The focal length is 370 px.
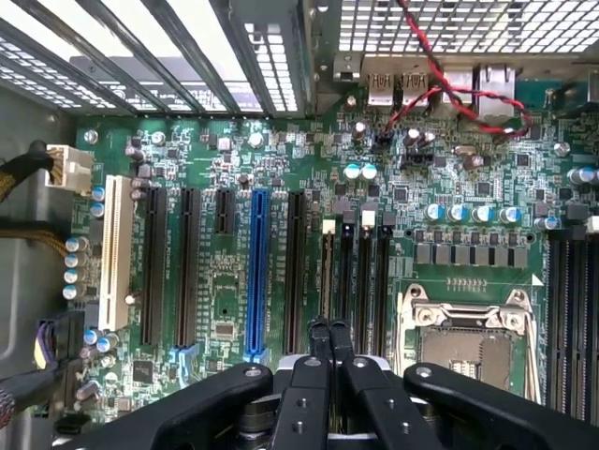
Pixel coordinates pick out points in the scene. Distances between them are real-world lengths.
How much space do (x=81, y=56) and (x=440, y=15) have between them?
0.472 ft

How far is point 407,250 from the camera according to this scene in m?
0.205

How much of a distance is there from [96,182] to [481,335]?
237 millimetres

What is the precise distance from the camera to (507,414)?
81mm

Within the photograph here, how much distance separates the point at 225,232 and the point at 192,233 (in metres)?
0.020

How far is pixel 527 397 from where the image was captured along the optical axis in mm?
198

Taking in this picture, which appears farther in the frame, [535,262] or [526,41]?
[535,262]

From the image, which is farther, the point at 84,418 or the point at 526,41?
the point at 84,418

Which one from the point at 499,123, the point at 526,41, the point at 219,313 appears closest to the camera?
the point at 526,41

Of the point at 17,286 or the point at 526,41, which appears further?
the point at 17,286

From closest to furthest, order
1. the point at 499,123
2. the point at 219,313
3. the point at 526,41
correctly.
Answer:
the point at 526,41, the point at 499,123, the point at 219,313

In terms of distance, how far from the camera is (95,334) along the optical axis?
20.8cm

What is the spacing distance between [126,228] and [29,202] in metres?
0.051

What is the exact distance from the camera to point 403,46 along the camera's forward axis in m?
0.167

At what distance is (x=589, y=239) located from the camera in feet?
0.607

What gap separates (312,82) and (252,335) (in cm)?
13.5

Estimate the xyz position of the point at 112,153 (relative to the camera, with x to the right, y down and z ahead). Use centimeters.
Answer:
(-11.1, -4.5, 21.8)

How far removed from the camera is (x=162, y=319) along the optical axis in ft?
0.698

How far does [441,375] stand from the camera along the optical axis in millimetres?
102

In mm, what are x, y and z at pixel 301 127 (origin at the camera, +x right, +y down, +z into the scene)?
(2, -59, 212)

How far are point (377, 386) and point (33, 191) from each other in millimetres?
205

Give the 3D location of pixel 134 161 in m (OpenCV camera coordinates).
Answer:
(-0.097, -0.040, 0.216)

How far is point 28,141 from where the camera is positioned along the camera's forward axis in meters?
0.195
